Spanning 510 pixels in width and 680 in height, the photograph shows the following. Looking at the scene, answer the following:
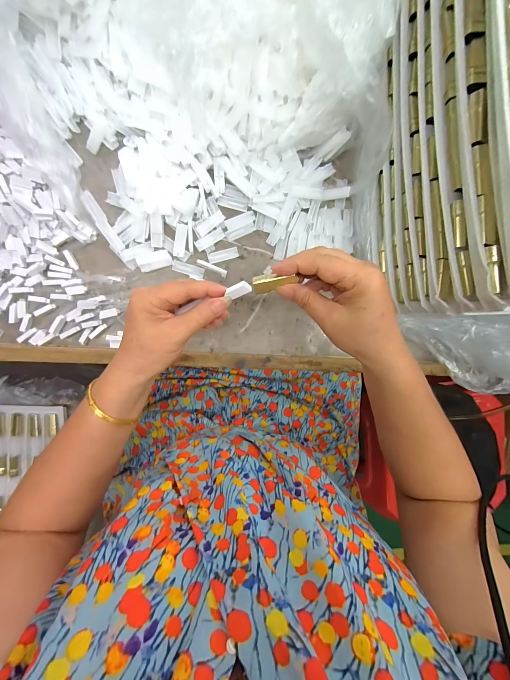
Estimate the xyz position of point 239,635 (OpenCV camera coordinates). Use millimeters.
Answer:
(-9, 167, 158)

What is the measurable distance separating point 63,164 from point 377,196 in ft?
1.25

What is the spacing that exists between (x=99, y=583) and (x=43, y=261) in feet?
1.16

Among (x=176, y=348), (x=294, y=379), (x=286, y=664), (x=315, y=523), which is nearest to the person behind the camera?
(x=286, y=664)

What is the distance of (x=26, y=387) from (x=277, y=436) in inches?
19.76

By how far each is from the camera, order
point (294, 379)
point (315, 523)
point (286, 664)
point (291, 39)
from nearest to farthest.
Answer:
point (286, 664), point (315, 523), point (291, 39), point (294, 379)

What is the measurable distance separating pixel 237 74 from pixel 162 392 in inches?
16.93

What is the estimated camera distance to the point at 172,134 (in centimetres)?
34.2

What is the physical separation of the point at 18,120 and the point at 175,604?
454 mm

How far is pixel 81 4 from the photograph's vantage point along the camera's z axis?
32.7 centimetres

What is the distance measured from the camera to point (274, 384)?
0.45 meters

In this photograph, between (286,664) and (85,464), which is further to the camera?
(85,464)

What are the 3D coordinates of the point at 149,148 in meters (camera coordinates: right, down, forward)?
(-0.130, -0.236, 0.344)

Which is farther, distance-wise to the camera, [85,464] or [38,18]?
[38,18]

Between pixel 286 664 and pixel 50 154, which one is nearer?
pixel 286 664

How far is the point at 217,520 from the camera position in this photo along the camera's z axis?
22.1 cm

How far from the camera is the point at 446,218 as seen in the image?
0.26 metres

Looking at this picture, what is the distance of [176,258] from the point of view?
14.75 inches

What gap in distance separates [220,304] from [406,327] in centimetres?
28.6

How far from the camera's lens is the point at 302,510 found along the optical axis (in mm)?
222

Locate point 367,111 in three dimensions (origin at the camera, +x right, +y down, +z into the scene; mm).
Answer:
(116, -235, 288)

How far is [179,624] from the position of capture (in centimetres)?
16.7

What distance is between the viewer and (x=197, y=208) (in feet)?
1.20
